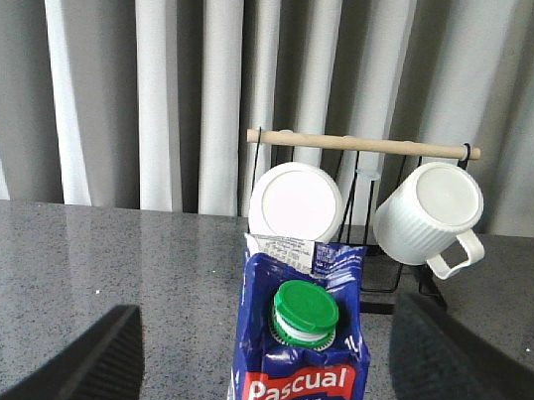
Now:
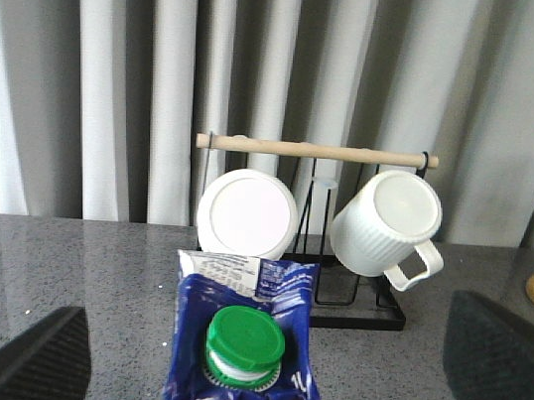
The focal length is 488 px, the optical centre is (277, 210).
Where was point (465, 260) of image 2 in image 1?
[508, 251]
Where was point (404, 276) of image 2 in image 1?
[446, 265]
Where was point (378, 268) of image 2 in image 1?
[421, 257]
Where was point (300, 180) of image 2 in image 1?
[343, 172]
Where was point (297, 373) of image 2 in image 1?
[350, 337]
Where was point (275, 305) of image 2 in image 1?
[329, 281]
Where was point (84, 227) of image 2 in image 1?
[143, 217]
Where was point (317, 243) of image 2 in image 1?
[360, 233]
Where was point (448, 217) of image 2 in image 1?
[491, 208]
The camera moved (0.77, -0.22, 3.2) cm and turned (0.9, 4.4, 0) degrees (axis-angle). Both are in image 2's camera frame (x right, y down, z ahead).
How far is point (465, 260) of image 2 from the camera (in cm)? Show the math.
Same point in image 1: (508, 251)
Lens distortion: small
Corrected for the turn = (508, 251) rotated by (-0.9, -4.4, 0) degrees = (464, 257)
Parallax in y = 257 − 260 = -3 px, too small to triangulate
Estimated depth ≈ 67.8 cm
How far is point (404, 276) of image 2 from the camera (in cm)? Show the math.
Same point in image 1: (446, 265)
Lens distortion: small
Corrected for the turn = (446, 265) rotated by (-0.9, -4.4, 0) degrees = (405, 271)
Parallax in y = 271 − 276 = -5 px, too small to triangulate
Estimated depth ≈ 49.9 cm
